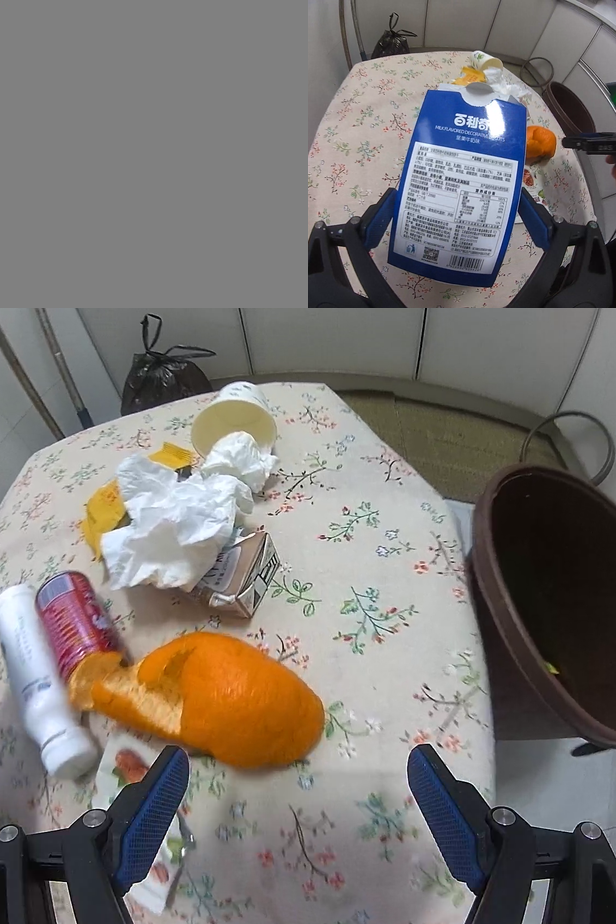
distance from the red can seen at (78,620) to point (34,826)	182 millimetres
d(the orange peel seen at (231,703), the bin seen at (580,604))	413 millimetres
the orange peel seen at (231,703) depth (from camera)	149 millimetres
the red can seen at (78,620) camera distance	180 millimetres
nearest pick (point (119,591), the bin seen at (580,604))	Point (119,591)
